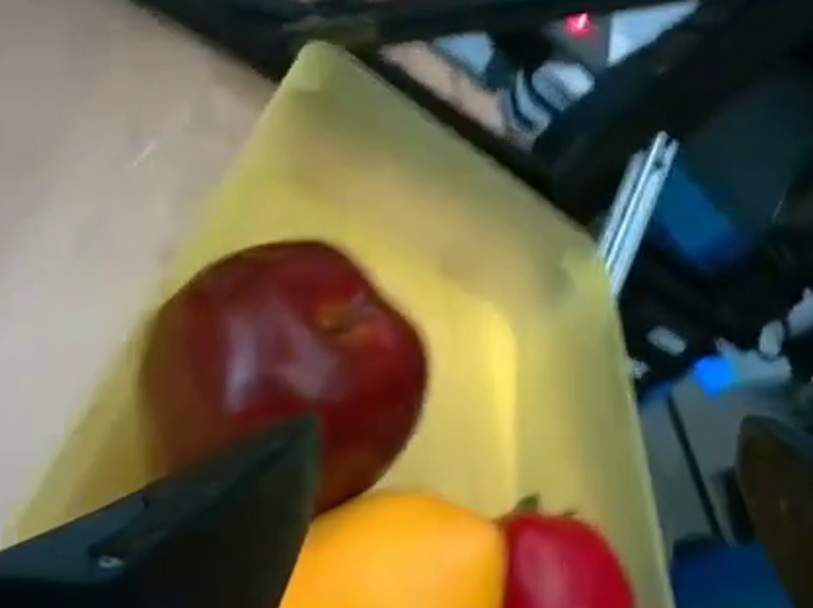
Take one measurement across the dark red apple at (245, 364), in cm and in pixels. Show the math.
True size ≈ 7.3 cm
Edges: (145, 345), (424, 398)
Apparent size = √((424 - 145)² + (398 - 345)²) = 284 px
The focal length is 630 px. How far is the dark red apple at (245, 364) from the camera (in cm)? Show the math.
Depth = focal length × true size / apparent size = 630 × 7.3 / 284 = 16.2 cm
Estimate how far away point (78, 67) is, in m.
0.260
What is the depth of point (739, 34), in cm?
37.1
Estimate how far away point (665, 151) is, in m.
0.419
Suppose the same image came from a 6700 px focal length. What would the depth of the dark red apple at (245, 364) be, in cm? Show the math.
Depth = focal length × true size / apparent size = 6700 × 7.3 / 284 = 172.2 cm
